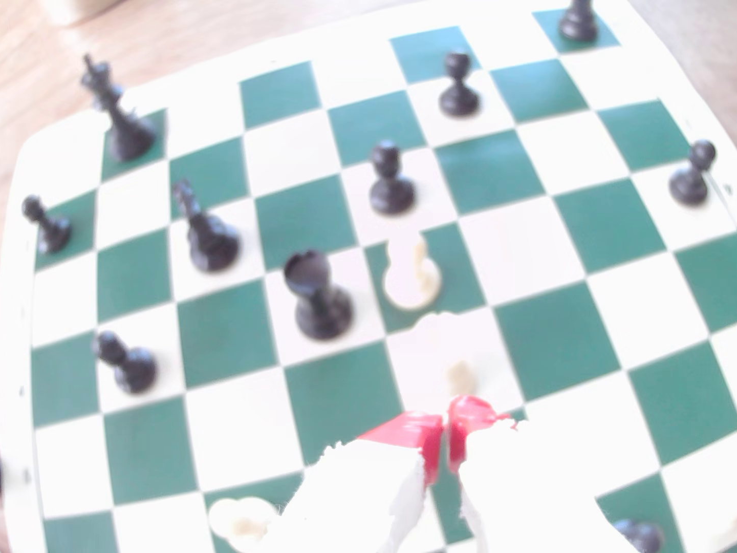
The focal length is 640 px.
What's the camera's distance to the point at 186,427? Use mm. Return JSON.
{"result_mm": 209}

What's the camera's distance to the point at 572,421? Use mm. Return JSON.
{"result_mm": 192}

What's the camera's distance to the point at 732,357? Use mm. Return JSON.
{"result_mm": 191}

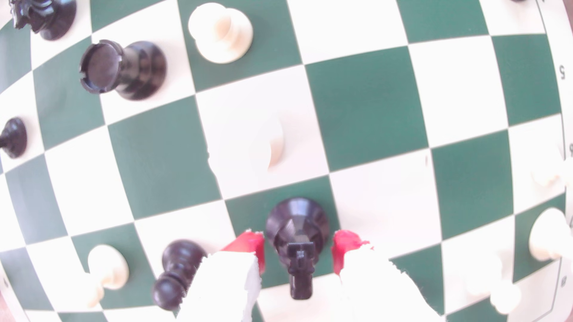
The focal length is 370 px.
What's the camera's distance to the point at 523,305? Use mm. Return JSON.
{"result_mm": 140}

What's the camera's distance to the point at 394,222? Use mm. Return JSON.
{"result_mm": 128}

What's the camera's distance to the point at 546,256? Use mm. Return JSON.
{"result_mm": 124}

